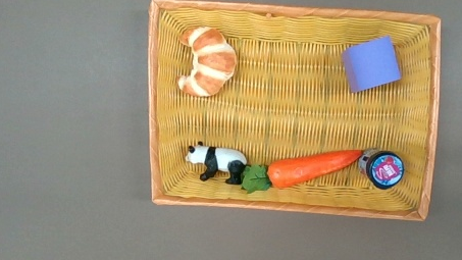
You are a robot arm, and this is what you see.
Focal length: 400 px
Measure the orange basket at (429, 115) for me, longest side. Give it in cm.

40.0 cm

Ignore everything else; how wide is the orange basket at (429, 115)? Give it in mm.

280 mm

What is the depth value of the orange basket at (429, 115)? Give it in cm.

54.3 cm

